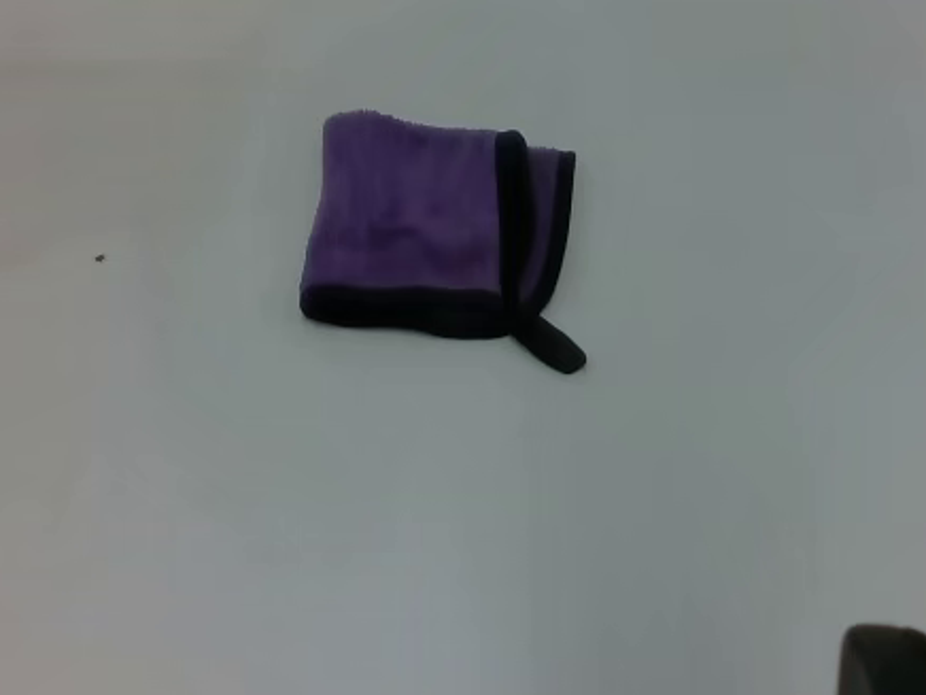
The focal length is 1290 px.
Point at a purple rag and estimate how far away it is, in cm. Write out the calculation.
Pixel: (438, 236)
Opposite edges: (315, 220), (561, 255)
Span in the image = sqrt((561 - 315)^2 + (255 - 220)^2) = 248 px
True span ≈ 11.2 cm
Distance from the camera = focal length * true span / span in the image = 1290 * 11.2 / 248 = 58.3 cm
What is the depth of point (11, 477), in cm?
52.7
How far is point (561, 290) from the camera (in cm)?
58.3
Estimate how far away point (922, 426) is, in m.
0.549
